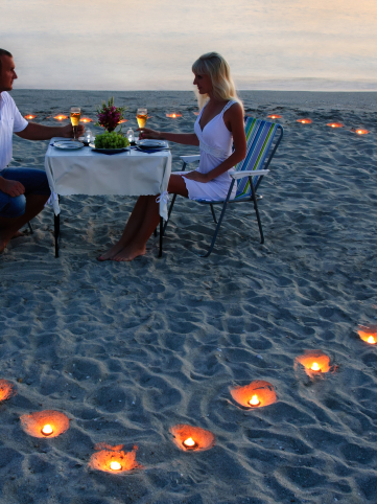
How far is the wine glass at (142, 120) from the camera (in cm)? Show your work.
Endpoints: (140, 107), (143, 128)
Physical size: about 13.2 cm
Size in pixels = sqrt((143 - 140)^2 + (128 - 107)^2) = 21 px
Focal length: about 620 px
Depth = focal length * physical size / size in pixels = 620 * 13.2 / 21 = 389.7 cm
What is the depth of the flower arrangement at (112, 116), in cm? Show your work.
Endpoints: (100, 126), (124, 106)
Physical size: about 18.9 cm
Size in pixels = sqrt((124 - 100)^2 + (126 - 106)^2) = 31 px
Depth = focal length * physical size / size in pixels = 620 * 18.9 / 31 = 378.0 cm
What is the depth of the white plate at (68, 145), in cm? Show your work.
Endpoints: (52, 144), (83, 145)
Physical size: about 19.6 cm
Size in pixels = sqrt((83 - 52)^2 + (145 - 144)^2) = 31 px
Depth = focal length * physical size / size in pixels = 620 * 19.6 / 31 = 392.0 cm
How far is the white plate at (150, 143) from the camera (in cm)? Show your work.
Endpoints: (136, 143), (168, 144)
Physical size: about 20.0 cm
Size in pixels = sqrt((168 - 136)^2 + (144 - 143)^2) = 32 px
Depth = focal length * physical size / size in pixels = 620 * 20.0 / 32 = 387.5 cm
